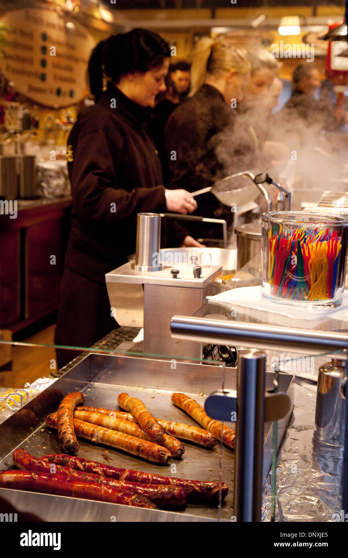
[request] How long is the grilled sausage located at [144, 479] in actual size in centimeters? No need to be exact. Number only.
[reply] 24
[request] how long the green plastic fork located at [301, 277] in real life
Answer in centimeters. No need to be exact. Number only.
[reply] 8
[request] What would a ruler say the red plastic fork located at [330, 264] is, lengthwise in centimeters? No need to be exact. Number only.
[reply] 8
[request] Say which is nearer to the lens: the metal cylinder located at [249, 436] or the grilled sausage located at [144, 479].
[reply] metal cylinder
